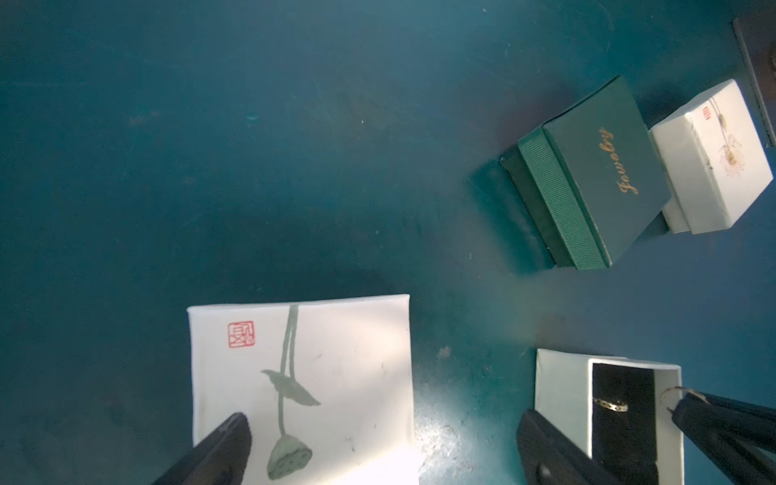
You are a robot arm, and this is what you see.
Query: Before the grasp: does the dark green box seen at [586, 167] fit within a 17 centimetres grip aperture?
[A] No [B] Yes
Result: B
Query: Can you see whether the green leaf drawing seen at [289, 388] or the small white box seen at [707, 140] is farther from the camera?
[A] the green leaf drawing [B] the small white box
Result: B
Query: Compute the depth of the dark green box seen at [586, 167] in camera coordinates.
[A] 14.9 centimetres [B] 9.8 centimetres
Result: A
